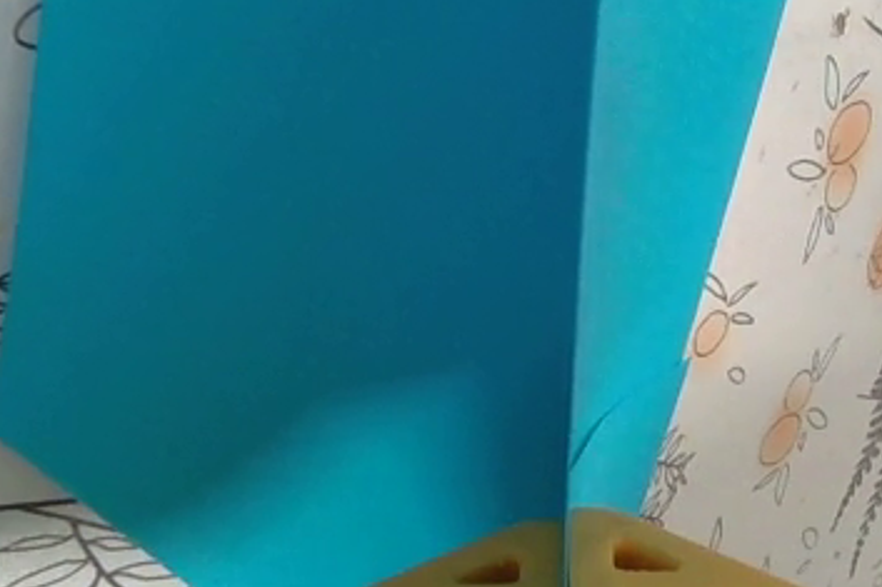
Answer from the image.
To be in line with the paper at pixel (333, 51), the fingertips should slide 0.8 in to the left.
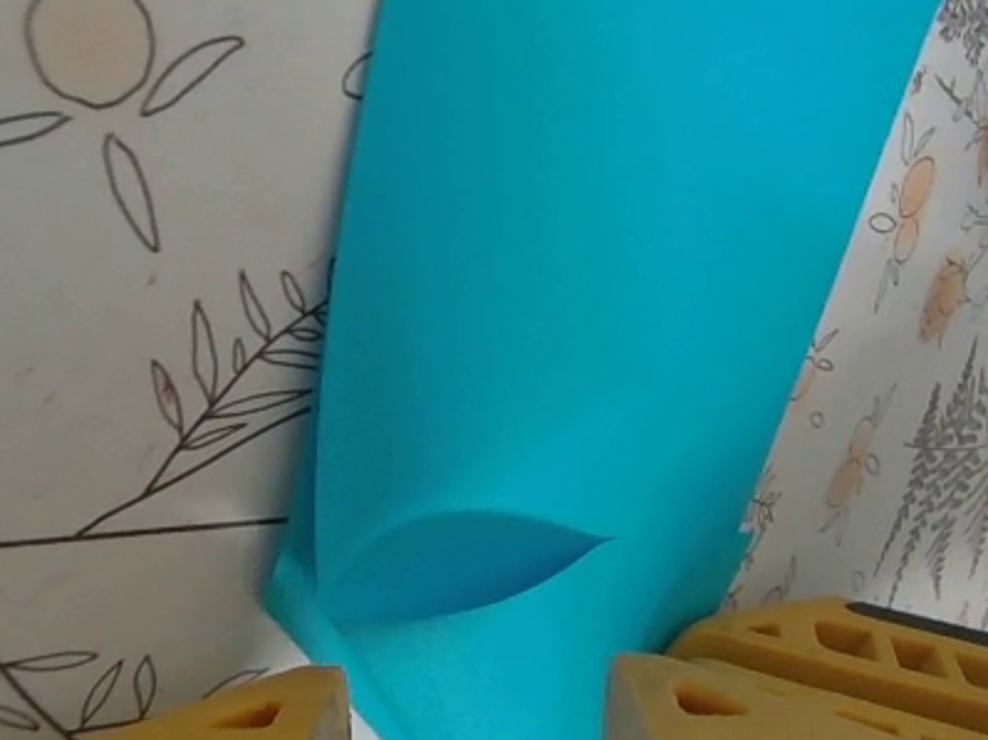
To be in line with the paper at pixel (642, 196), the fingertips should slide 0.8 in to the right.
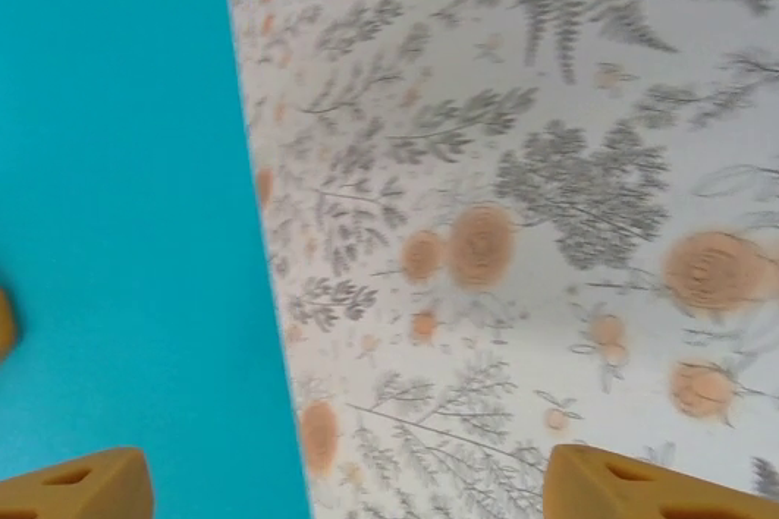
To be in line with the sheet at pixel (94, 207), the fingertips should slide 2.3 in to the left.
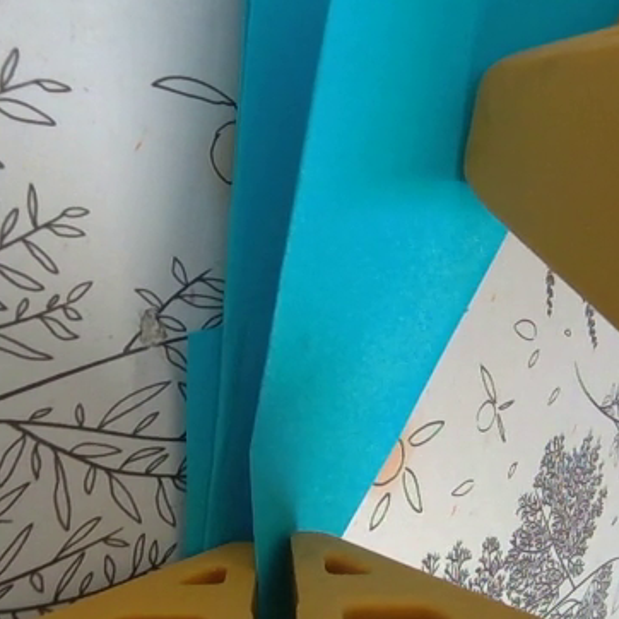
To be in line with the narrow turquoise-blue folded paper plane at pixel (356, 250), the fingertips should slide 0.4 in to the right.
